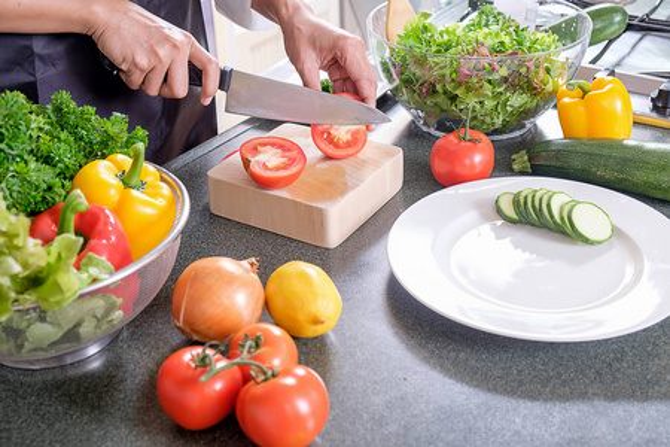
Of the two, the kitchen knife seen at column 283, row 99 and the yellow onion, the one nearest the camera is the yellow onion.
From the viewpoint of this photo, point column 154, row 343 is 946 mm away.
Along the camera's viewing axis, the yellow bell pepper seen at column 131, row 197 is 928 mm out.
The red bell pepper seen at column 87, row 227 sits 855 mm from the camera.
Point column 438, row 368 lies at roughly 911 mm from the camera.
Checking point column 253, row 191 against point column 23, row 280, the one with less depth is point column 23, row 280.
